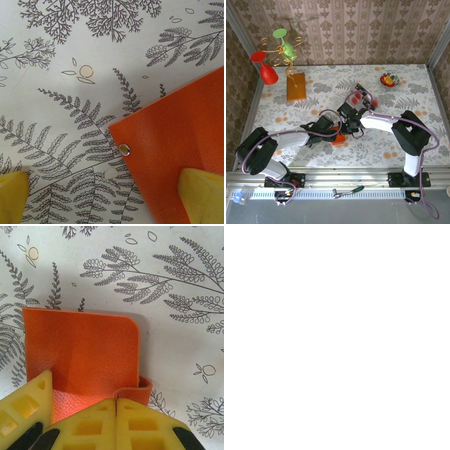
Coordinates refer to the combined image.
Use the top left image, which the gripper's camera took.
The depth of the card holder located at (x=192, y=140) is ten centimetres.
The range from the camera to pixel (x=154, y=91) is eleven centimetres.
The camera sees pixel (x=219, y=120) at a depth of ten centimetres.
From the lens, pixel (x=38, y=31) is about ten centimetres away.
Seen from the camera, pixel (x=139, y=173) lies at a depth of nine centimetres.
